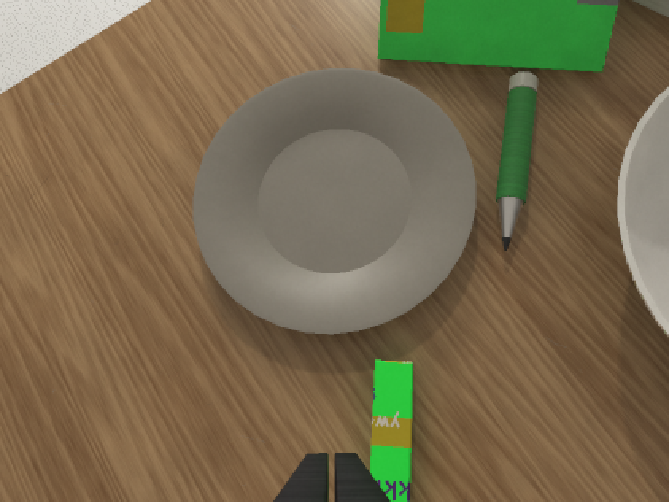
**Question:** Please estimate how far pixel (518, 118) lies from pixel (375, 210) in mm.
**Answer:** 93

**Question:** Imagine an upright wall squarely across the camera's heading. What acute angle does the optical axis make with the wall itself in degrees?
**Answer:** 18

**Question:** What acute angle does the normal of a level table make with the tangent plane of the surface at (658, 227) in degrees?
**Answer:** 52

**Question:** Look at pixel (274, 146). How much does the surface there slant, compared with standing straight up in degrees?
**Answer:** 64

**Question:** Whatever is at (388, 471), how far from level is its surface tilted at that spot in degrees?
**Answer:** 0

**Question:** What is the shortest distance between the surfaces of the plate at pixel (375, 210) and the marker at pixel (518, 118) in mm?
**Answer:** 12

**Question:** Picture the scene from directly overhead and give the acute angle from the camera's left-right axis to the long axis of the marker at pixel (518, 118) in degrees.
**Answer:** 79

